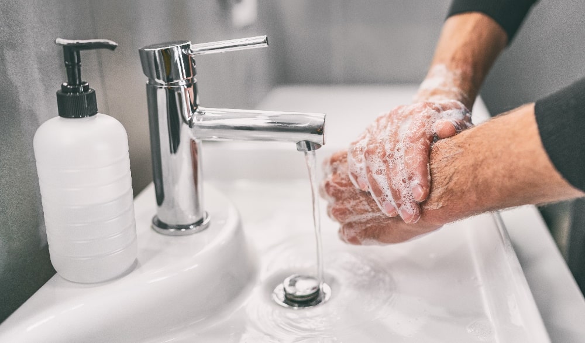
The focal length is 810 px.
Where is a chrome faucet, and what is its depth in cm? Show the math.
Pixel: (199, 125)
Edge pixels: (165, 233), (234, 39)
Span in pixels = √((234 - 165)² + (233 - 39)²) = 206 px
Physical span ≈ 17.3 cm
Depth = focal length × physical span / span in pixels = 810 × 17.3 / 206 = 68.0 cm
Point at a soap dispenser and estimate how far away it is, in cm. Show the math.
Pixel: (86, 180)
Edge pixels: (72, 40), (95, 281)
Span in pixels = √((95 - 72)² + (281 - 40)²) = 242 px
Physical span ≈ 18.3 cm
Depth = focal length × physical span / span in pixels = 810 × 18.3 / 242 = 61.3 cm
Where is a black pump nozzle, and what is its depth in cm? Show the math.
Pixel: (74, 85)
Edge pixels: (73, 117), (83, 40)
Span in pixels = √((83 - 73)² + (117 - 40)²) = 78 px
Physical span ≈ 5.8 cm
Depth = focal length × physical span / span in pixels = 810 × 5.8 / 78 = 60.2 cm
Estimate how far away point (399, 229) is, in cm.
72.9
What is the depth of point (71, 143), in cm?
59.5
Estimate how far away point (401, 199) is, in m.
0.691
